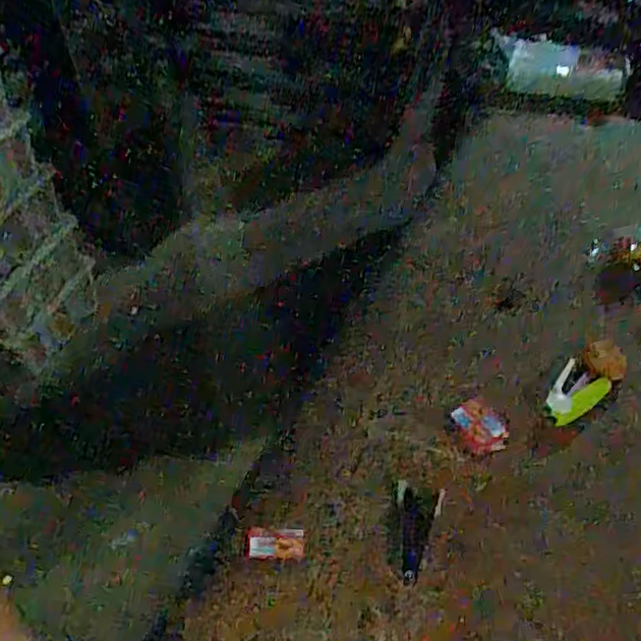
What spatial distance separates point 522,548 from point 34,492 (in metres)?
0.364

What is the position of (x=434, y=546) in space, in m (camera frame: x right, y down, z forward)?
(0.094, 0.186, 0.523)

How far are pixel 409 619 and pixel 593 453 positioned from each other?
19.3 cm

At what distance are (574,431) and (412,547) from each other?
161 mm

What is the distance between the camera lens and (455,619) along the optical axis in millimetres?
498

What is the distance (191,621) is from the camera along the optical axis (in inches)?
19.76

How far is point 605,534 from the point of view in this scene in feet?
1.577

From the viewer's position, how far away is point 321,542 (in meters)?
0.537

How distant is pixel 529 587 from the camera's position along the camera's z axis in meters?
0.496

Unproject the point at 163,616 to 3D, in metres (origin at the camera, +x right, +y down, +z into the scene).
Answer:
(-0.123, 0.232, 0.500)

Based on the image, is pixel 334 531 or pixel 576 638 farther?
pixel 334 531

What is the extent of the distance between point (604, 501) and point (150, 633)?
1.185 feet

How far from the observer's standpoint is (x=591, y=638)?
18.60 inches

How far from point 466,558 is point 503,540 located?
0.033 meters

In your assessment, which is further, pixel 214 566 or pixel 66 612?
pixel 214 566

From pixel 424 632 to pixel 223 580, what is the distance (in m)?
0.165

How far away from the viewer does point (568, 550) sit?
19.33 inches

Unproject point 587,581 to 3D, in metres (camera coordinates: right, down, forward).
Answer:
(0.203, 0.198, 0.484)

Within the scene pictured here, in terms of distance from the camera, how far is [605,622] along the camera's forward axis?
47.4 cm

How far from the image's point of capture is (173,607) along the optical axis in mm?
506
